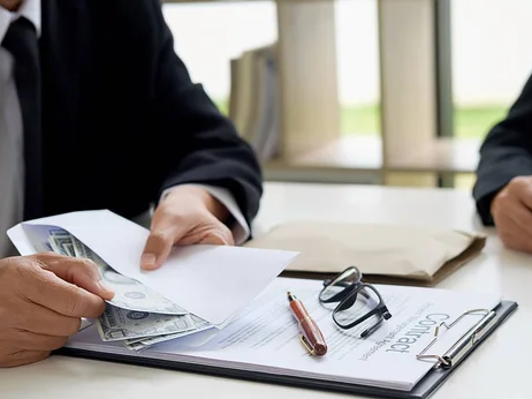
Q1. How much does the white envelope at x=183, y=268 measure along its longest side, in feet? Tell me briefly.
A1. About 0.7 feet.

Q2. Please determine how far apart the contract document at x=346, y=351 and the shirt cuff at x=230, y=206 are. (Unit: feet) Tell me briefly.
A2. About 1.3 feet.

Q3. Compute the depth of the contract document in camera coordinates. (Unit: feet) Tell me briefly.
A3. Close to 3.9 feet.

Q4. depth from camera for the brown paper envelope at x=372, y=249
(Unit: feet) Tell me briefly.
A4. 4.7 feet or so.

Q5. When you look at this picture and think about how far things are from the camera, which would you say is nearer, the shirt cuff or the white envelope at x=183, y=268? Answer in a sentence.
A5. The white envelope is nearer the lens.

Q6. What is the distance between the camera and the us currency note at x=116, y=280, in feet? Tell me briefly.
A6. 4.3 feet.

